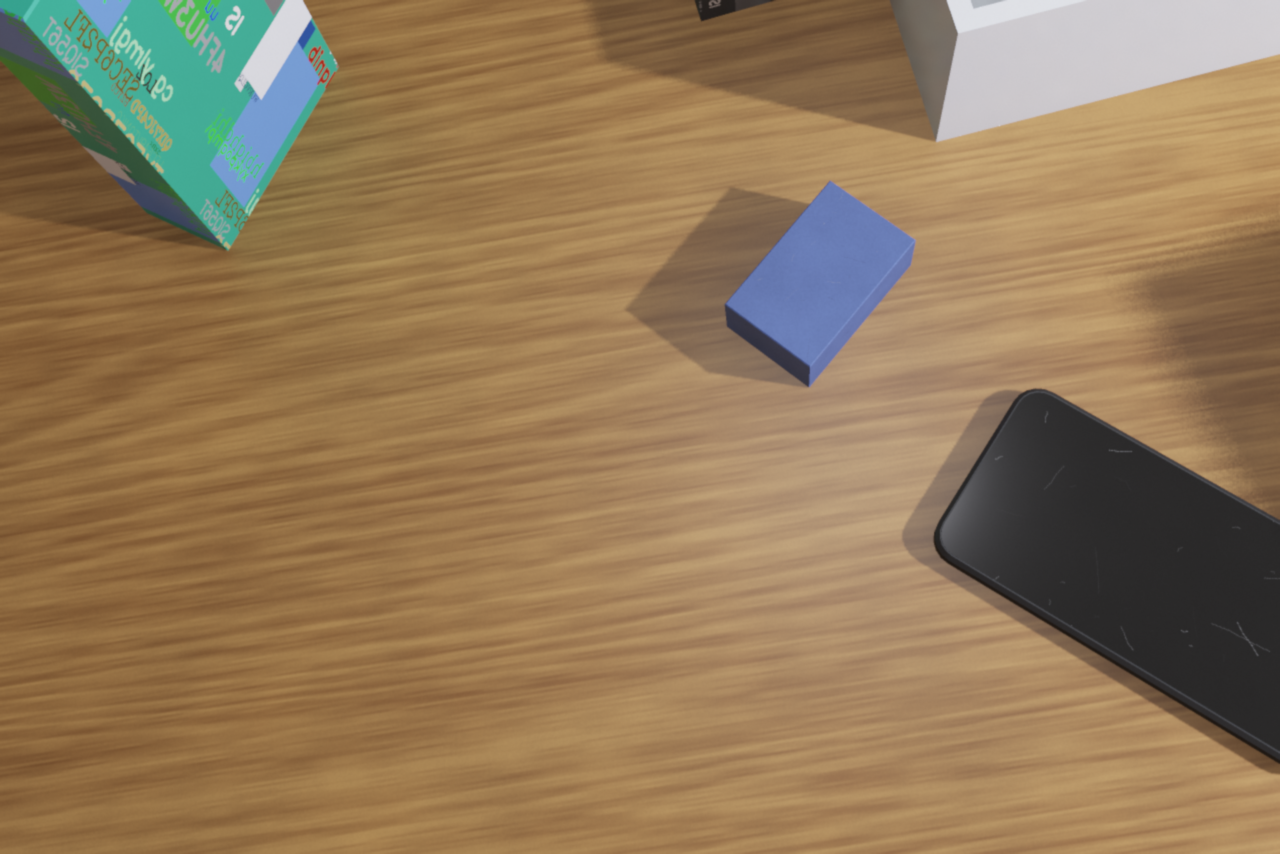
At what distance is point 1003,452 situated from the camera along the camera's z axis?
0.513 meters

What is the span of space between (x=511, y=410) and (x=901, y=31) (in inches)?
7.98

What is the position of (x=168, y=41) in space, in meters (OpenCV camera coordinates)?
(-0.149, -0.122, 0.481)

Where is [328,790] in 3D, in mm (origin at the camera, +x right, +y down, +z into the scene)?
(-104, 122, 510)

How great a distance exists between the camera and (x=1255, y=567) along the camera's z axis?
19.49 inches

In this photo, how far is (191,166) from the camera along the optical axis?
0.523 m

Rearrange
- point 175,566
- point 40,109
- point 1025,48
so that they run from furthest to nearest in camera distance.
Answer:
1. point 40,109
2. point 175,566
3. point 1025,48

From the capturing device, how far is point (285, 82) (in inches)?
21.90

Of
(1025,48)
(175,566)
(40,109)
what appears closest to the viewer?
(1025,48)

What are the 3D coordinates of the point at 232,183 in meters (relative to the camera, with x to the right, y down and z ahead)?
(-0.148, -0.088, 0.552)

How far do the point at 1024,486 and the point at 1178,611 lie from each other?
0.063 m

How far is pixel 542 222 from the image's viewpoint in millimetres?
562

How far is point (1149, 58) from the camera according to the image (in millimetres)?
533

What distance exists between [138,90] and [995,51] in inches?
10.86

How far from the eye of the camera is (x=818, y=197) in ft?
1.739

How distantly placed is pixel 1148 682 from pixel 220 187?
0.360 m

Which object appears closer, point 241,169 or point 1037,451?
point 1037,451

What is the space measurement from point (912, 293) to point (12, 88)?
358 mm

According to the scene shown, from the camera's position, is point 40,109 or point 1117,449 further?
point 40,109

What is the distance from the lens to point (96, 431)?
555mm

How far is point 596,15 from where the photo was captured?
0.585m

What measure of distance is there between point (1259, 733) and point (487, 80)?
35.6 cm
